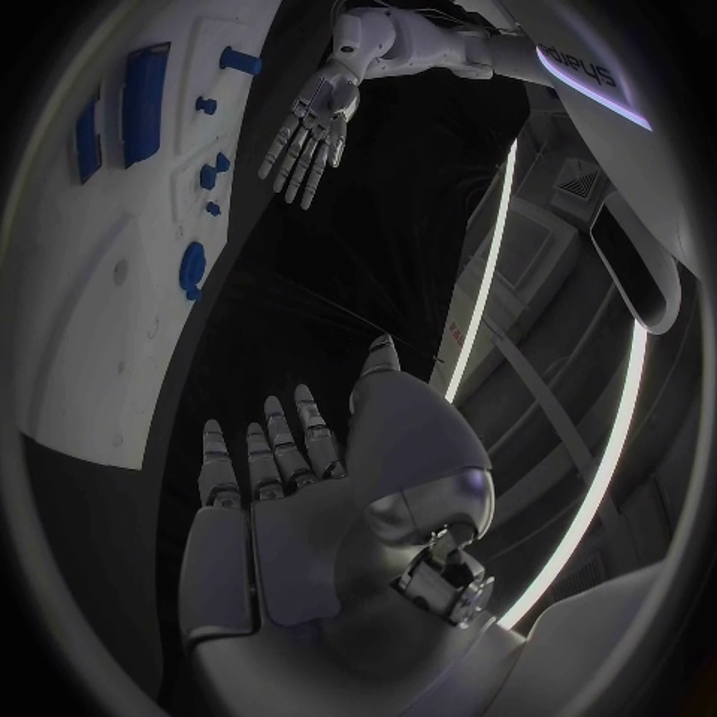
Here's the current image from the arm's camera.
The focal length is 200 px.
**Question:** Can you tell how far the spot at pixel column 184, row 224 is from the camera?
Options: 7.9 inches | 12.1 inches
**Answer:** 7.9 inches

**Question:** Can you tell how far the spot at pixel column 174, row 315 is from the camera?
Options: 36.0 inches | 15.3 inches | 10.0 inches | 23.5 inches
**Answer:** 10.0 inches

